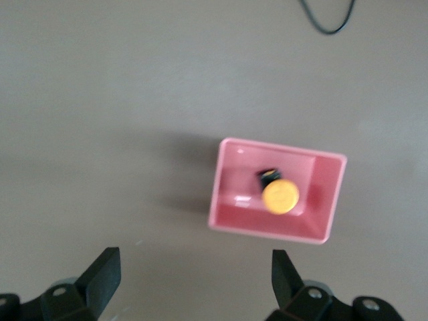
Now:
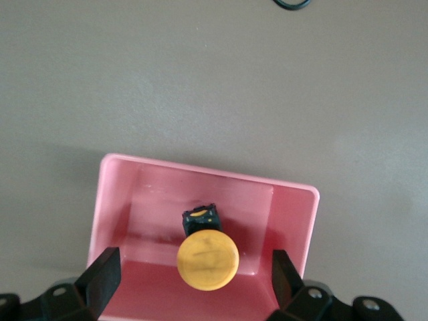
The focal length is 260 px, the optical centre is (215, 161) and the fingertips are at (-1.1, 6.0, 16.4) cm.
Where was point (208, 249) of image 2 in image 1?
[281, 190]
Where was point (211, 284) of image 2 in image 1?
[281, 209]
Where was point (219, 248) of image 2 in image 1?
[287, 189]
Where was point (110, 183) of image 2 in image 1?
[223, 155]
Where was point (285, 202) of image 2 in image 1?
[322, 166]
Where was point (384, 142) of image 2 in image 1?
[394, 125]
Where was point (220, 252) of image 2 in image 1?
[288, 191]
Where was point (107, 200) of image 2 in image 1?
[221, 166]
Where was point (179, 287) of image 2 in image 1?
[256, 218]
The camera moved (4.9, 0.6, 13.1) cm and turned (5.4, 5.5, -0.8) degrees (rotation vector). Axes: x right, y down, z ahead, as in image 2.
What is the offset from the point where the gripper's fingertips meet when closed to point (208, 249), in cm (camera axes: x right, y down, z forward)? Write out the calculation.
Match in image 1: (281, 190)
Lens distortion: small
With the camera's turn undone = (281, 190) rotated by (-5.4, -5.5, 0.8) degrees = (255, 215)
Disparity in x = 255 - 208 = 47 px
Pixels from centre = 255 - 215 = 40 px
Depth = (focal length * move right - pixels from centre * move ahead) / disparity = (260 * 4.9 - 40 * 13.1) / 47 = (1274 - 524) / 47 = 750 / 47 = 16.0 cm
Right of the camera = (x - centre x) * depth / focal length = (208 - 215) * 16.0 / 260 = -0.4 cm
Down from the camera = (y - centre y) * depth / focal length = (249 - 161) * 16.0 / 260 = 5.4 cm
Offset = (right, down, depth) - fingertips = (-0.4, 5.4, 16.0) - (-1.1, 6.0, 16.4) = (0.7, -0.6, -0.4) cm
Between the fingers? yes
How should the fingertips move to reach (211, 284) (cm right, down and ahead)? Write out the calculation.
Match in image 1: (281, 209)
Lens distortion: small
With the camera's turn undone = (281, 209) rotated by (-5.4, -5.5, 0.8) degrees = (255, 234)
Disparity in y = 234 - 284 = -50 px
Pixels from centre = 234 - 161 = 73 px
Depth = (focal length * move down - pixels from centre * move ahead) / disparity = (260 * 0.6 - 73 * 13.1) / (-50) = (156 - 956.3) / (-50) = -800.3 / (-50) = 16.0 cm
Right of the camera = (x - centre x) * depth / focal length = (211 - 215) * 16.0 / 260 = -0.2 cm
Down from the camera = (y - centre y) * depth / focal length = (284 - 161) * 16.0 / 260 = 7.6 cm
Offset = (right, down, depth) - fingertips = (-0.2, 7.6, 16.0) - (-1.1, 6.0, 16.4) = (0.9, 1.6, -0.4) cm
Between the fingers? maybe
